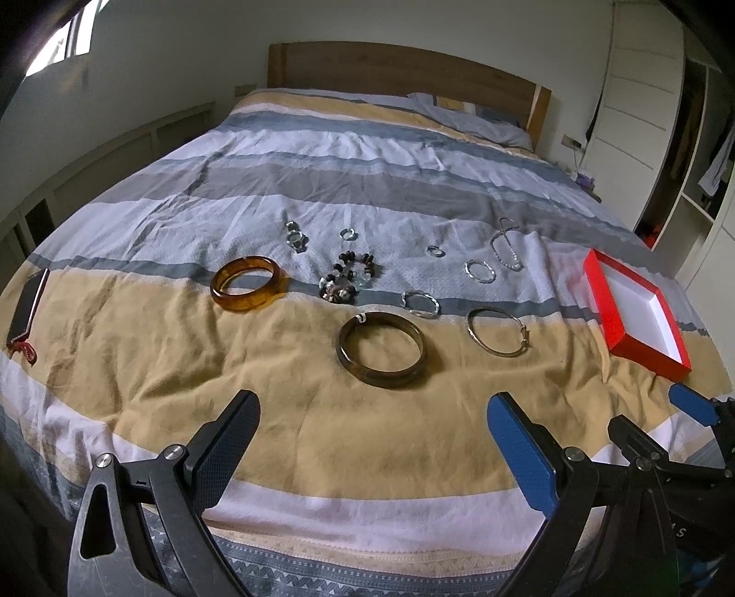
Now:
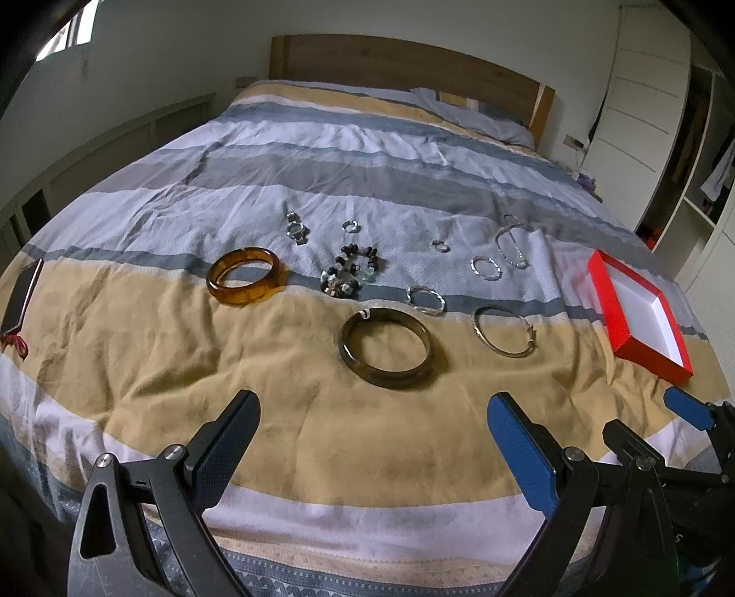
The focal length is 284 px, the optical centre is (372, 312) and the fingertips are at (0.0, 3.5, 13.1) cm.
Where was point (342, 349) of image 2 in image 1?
[339, 351]
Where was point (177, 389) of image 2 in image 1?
[184, 391]
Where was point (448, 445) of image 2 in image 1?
[441, 440]
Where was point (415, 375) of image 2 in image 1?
[409, 375]
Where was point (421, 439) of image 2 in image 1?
[416, 435]
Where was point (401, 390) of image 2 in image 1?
[397, 389]
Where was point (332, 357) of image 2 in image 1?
[331, 359]
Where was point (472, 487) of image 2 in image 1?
[465, 481]
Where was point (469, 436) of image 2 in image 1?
[462, 432]
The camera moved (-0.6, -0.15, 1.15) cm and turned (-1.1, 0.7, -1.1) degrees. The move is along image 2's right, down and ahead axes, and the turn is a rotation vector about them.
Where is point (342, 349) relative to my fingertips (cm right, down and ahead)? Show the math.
Same point in image 1: (339, 351)
Lens distortion: small
Corrected for the turn = (339, 351) rotated by (1.1, -0.7, 1.1) degrees = (335, 345)
Disparity in x = 335 − 342 = -7 px, too small to triangulate
Depth ≈ 20.7 cm
Right of the camera = (x − centre x) × depth / focal length = (342 − 372) × 20.7 / 284 = -2.2 cm
Down from the camera = (y − centre y) × depth / focal length = (349 − 312) × 20.7 / 284 = 2.7 cm
From the fingertips = (right, down, depth) − fingertips = (-2.2, 2.7, 20.7) − (0.0, 3.5, 13.1) = (-2.2, -0.8, 7.6) cm
If I closed now, would that point be between the fingertips? no
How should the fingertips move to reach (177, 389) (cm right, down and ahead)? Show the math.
Same point in image 1: (184, 391)
Lens distortion: too large to triangulate
Depth ≈ 16.8 cm
Right of the camera ≈ -14.4 cm
Down from the camera ≈ 5.7 cm
From the fingertips = (right, down, depth) − fingertips = (-14.4, 5.7, 16.8) − (0.0, 3.5, 13.1) = (-14.4, 2.2, 3.7) cm
If I closed now, would that point be between the fingertips? no
